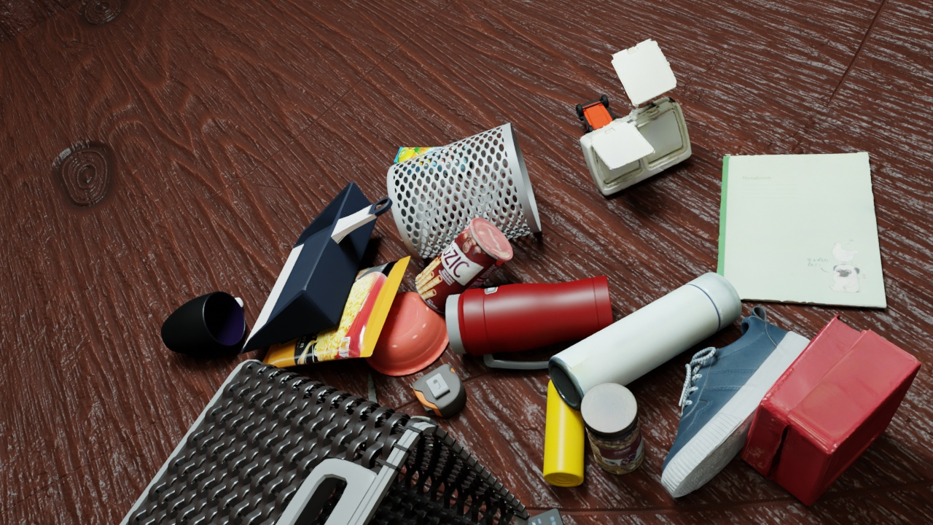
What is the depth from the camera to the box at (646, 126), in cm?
89.5
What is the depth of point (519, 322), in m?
0.788
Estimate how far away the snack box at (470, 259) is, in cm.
88.4
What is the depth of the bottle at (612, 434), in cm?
69.8
